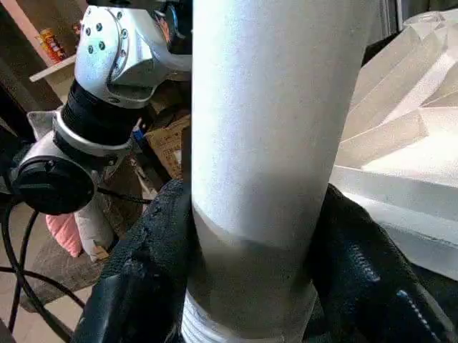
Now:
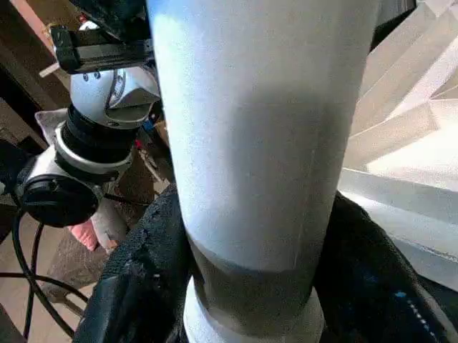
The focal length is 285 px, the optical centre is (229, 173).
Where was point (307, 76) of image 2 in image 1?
out of view
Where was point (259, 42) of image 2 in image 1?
out of view
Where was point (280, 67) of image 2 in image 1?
out of view
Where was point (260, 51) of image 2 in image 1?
out of view
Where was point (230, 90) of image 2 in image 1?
out of view
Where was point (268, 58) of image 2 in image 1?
out of view
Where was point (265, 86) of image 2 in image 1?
out of view
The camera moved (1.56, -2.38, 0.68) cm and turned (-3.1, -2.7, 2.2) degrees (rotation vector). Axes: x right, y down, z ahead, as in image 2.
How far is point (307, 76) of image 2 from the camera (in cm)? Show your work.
Match in image 1: out of view, so can't triangulate
Estimated depth ≈ 4.8 cm
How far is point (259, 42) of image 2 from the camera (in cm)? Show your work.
Match in image 1: out of view, so can't triangulate
Estimated depth ≈ 4.6 cm
